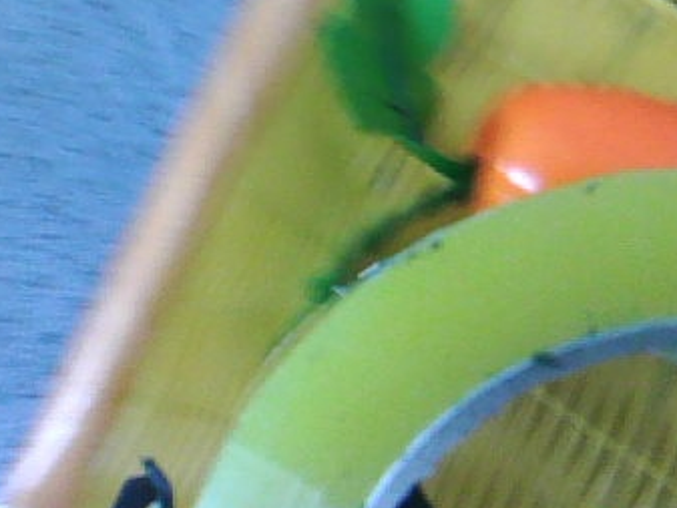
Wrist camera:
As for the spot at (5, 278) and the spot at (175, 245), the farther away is the spot at (5, 278).
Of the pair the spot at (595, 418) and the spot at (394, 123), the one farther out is the spot at (595, 418).
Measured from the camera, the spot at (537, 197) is 97 mm away.
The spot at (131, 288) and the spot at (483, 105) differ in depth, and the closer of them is the spot at (131, 288).
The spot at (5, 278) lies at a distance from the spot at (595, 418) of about 149 mm.
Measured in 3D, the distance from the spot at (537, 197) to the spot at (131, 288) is 100 mm.
